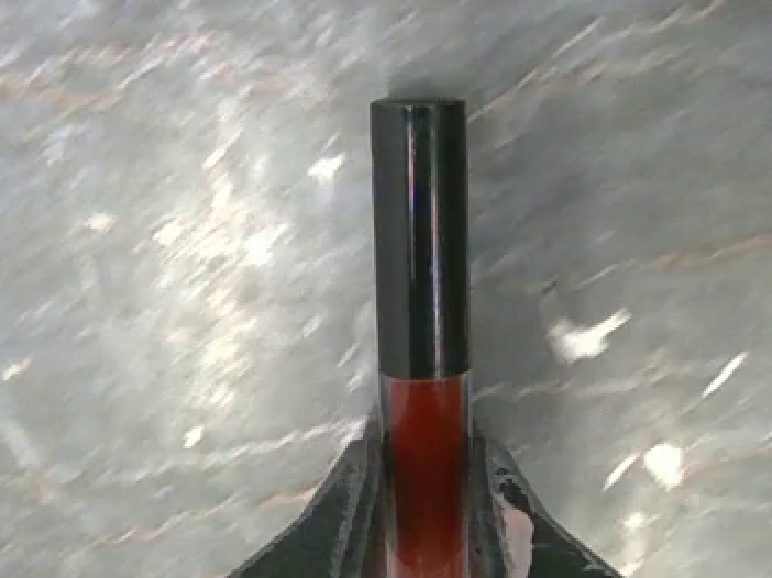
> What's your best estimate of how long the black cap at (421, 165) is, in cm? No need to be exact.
4 centimeters
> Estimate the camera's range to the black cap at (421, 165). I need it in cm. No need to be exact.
13 centimeters
